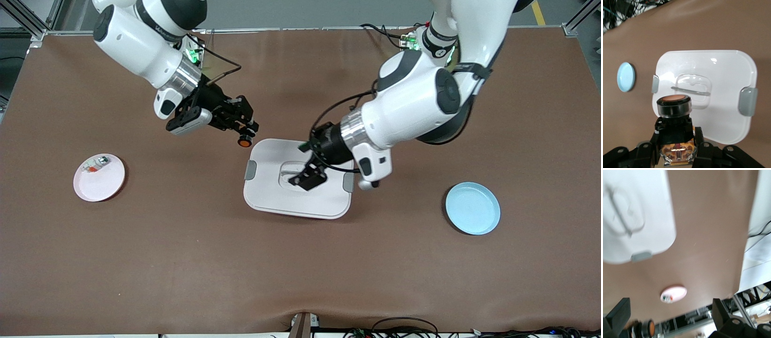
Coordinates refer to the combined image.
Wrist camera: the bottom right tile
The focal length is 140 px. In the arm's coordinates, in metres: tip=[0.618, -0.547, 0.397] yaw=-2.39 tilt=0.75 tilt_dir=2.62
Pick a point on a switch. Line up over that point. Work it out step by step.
Switch: at (647, 328)
Where the gripper would land: (647, 208)
Error right in the picture ≈ -0.054 m
Error up in the picture ≈ -0.167 m
Picture right, in the arm's axes = (cos(yaw), sin(yaw)) = (cos(-2.39), sin(-2.39)) = (-0.731, -0.683)
Picture up, in the arm's axes = (-sin(yaw), cos(yaw)) = (0.683, -0.731)
Move = error right × picture right + error up × picture up = -0.054 × (-0.731, -0.683) + (-0.167) × (0.683, -0.731) = (-0.075, 0.159) m
Goal = tip + move = (0.618, -0.547) + (-0.075, 0.159) = (0.543, -0.388) m
Distance to move = √((-0.075)² + 0.159²) = 0.176 m
Already lined up (within 0.02 m)? 0.176 ≥ 0.02, so no
